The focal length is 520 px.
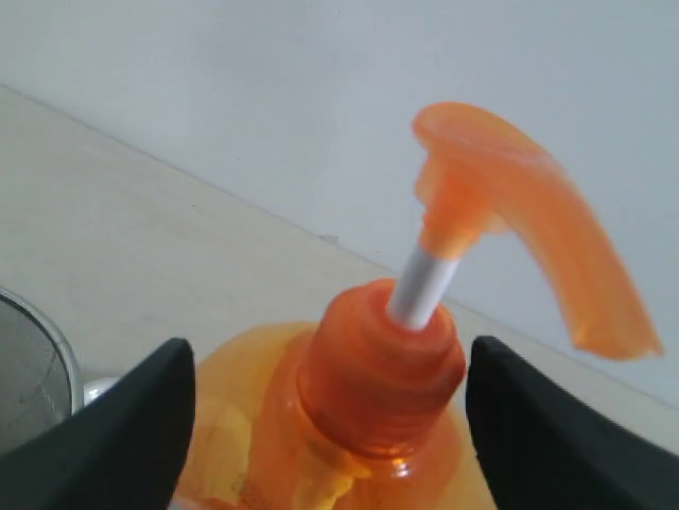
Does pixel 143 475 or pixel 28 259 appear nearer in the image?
pixel 143 475

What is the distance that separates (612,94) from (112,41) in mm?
496

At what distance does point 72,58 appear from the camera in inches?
23.71

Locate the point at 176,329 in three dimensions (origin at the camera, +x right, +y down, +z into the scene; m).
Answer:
(-0.132, 0.078, 0.429)

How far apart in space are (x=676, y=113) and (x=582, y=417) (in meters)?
0.416

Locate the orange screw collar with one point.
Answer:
[382, 361]

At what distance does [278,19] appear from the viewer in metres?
0.491

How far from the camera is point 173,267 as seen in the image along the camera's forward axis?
0.491 m

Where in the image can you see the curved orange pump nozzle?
(520, 222)

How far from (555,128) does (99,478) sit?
1.497 ft

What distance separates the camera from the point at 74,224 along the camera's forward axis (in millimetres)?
499

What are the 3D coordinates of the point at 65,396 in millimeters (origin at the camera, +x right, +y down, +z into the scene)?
(-147, 88, 285)

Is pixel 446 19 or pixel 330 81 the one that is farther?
pixel 330 81

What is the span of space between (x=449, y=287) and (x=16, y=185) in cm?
45.2

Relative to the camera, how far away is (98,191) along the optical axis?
1.820 ft

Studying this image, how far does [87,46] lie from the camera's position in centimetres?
58.7

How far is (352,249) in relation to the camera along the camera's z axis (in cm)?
58.5

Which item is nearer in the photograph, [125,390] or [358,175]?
[125,390]

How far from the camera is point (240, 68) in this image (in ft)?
1.741
